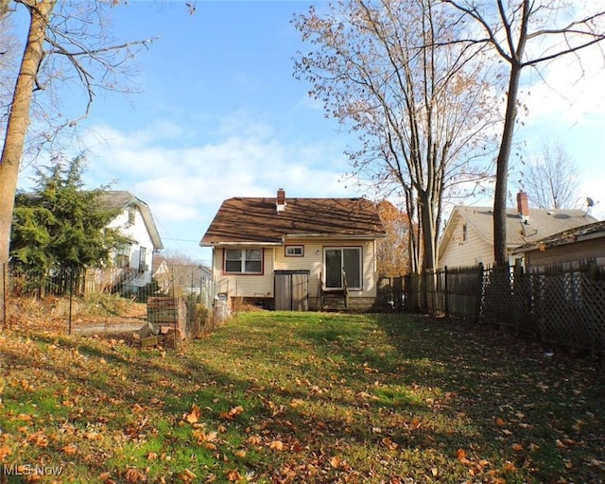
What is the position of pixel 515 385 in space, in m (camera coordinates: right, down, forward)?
(3.06, 2.06, 6.19)

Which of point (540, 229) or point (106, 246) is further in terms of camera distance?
point (540, 229)

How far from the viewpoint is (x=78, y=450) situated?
3.71 metres

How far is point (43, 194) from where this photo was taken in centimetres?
1435

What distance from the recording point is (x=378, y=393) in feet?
18.8

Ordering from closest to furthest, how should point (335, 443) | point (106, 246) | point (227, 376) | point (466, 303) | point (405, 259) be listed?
point (335, 443), point (227, 376), point (466, 303), point (106, 246), point (405, 259)

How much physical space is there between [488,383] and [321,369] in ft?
8.23

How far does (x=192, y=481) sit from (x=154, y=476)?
0.31m

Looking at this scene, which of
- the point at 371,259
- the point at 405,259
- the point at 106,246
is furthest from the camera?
the point at 405,259

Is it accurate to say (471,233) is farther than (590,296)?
Yes

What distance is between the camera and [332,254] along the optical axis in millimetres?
20609

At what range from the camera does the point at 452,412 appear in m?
5.08

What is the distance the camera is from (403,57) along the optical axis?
17.4m

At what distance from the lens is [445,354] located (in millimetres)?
8148

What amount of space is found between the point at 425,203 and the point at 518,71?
269 inches

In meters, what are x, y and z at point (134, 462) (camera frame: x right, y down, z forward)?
(-1.40, 1.85, 3.61)

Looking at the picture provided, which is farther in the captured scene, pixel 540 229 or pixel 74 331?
pixel 540 229

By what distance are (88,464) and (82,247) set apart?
39.3 ft

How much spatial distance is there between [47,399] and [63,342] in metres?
3.10

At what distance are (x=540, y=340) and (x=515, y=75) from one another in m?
7.55

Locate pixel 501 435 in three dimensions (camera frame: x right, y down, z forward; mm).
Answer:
(2062, 2003, 4469)

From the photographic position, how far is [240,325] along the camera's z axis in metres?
11.7

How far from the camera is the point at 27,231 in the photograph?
12.6 meters
